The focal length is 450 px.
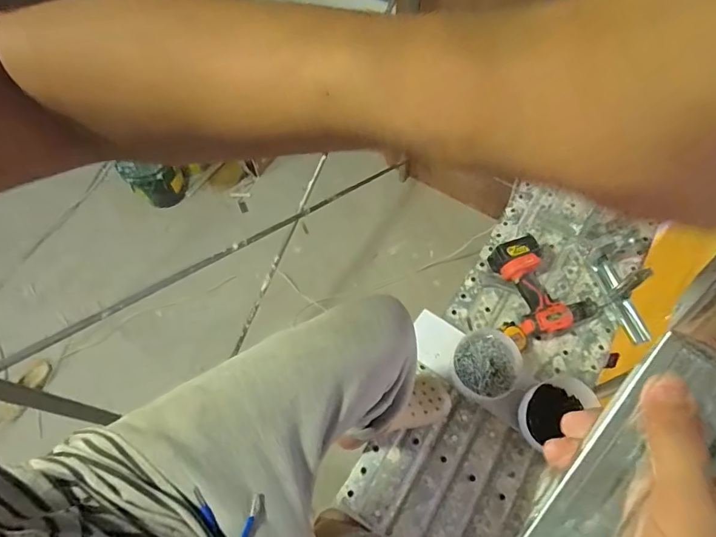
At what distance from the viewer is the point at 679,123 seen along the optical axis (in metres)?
0.099

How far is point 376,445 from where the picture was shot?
0.971 m

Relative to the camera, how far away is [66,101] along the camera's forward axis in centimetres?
20.6

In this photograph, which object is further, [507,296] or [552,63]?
[507,296]

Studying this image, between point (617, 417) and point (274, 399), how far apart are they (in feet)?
1.202

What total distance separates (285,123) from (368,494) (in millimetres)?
931

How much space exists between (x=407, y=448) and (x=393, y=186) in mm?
1655

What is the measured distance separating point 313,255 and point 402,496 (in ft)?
5.487

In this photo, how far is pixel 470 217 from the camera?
7.513ft

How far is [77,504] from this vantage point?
0.417m

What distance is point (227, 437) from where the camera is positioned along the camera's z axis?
47.2cm

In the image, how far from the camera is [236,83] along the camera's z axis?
0.160 m

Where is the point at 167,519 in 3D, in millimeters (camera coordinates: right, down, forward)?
(-175, 232, 431)

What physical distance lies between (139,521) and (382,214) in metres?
2.098

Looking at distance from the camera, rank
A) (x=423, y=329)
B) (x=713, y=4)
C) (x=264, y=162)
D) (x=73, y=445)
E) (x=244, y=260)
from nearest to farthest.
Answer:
(x=713, y=4) → (x=73, y=445) → (x=423, y=329) → (x=244, y=260) → (x=264, y=162)

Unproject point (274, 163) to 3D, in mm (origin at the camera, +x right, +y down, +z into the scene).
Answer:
(-491, -622, 2722)

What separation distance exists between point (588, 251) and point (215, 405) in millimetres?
1013

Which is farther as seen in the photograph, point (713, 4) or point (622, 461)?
point (622, 461)

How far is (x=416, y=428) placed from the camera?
3.197 ft

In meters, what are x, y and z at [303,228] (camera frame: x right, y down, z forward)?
(-0.290, -0.216, 2.466)

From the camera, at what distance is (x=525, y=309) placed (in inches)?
41.97

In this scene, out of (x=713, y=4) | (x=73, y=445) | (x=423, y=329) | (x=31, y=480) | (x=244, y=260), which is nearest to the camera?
(x=713, y=4)

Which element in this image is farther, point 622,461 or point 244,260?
point 244,260
